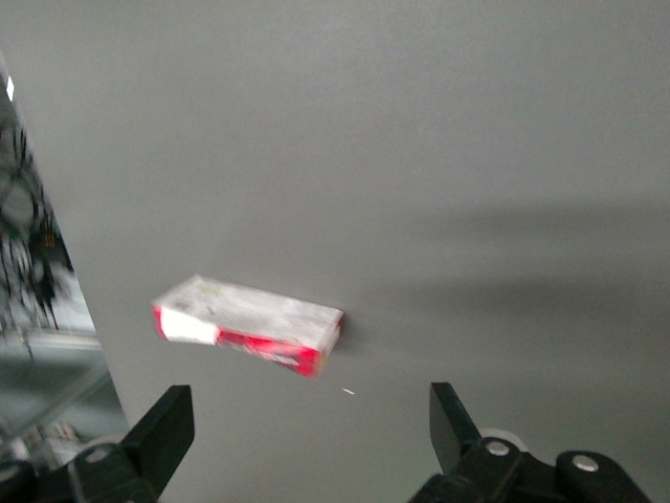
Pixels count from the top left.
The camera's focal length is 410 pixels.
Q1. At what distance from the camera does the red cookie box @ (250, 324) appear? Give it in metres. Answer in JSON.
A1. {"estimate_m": 0.480}

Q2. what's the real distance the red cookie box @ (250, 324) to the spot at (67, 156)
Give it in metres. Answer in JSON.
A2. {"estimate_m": 0.360}

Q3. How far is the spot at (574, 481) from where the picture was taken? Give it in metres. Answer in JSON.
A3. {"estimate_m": 0.090}

